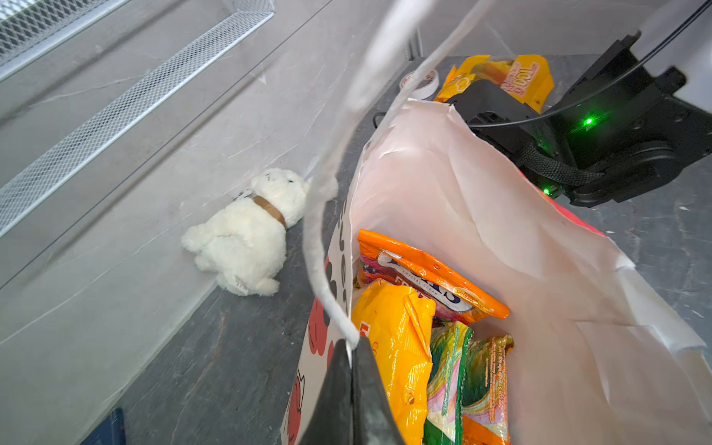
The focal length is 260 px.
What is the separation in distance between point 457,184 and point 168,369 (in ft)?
1.764

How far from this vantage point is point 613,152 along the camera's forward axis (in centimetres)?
17.7

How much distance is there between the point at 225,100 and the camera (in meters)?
0.442

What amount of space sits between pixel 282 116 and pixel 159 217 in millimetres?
284

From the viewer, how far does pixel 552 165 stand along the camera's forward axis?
0.199m

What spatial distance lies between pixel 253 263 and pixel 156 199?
7.56 inches

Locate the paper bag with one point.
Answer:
[463,213]

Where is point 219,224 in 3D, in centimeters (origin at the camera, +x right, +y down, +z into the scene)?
(-22.4, 0.1, 42.0)

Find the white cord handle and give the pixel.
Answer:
[316, 250]

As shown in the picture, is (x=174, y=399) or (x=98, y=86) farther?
(x=174, y=399)

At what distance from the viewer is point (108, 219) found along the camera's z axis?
38.4 cm

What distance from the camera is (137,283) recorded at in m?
0.439

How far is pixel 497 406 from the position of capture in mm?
198

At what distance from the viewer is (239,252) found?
1.307 ft

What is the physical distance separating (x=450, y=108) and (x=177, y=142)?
44.0cm

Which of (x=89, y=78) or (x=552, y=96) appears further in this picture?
(x=552, y=96)

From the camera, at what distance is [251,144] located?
501 mm

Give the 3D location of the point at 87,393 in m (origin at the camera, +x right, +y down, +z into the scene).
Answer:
(-0.451, 0.268, 0.444)

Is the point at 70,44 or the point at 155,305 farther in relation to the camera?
the point at 155,305
